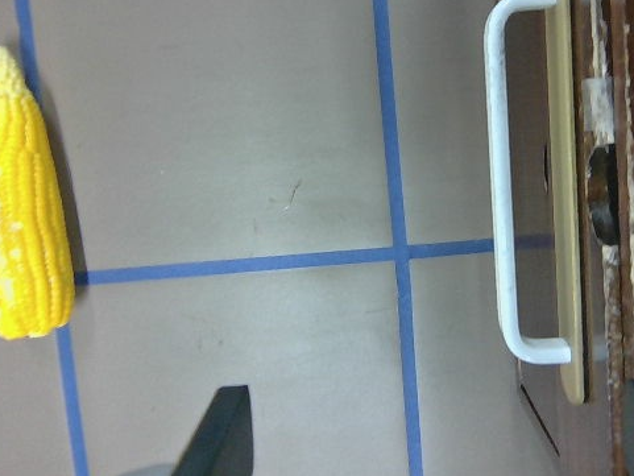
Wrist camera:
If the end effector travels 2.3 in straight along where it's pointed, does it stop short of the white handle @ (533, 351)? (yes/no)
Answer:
yes
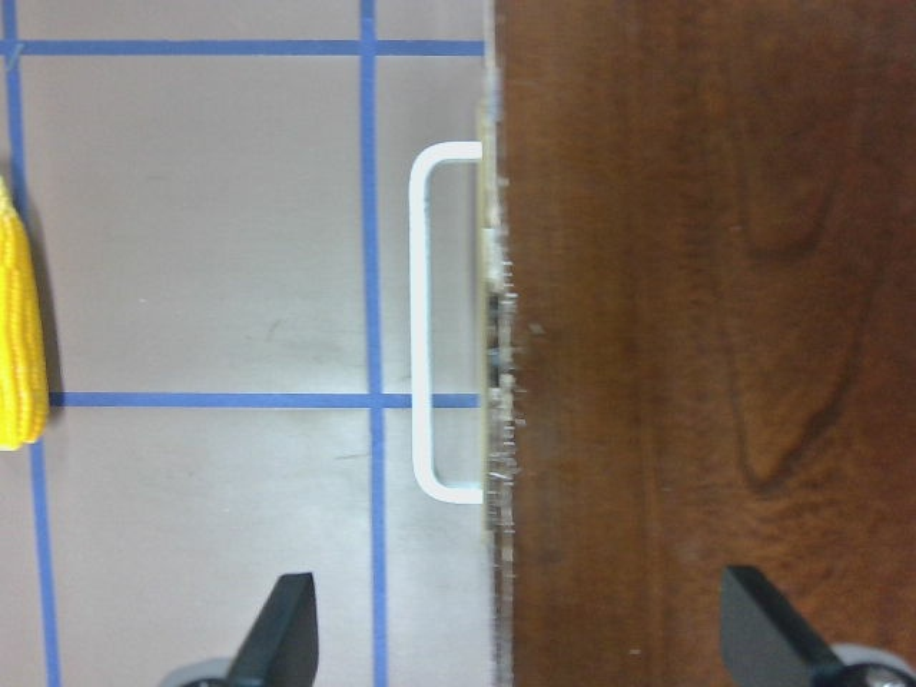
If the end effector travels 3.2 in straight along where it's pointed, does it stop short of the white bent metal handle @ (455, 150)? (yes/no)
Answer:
yes
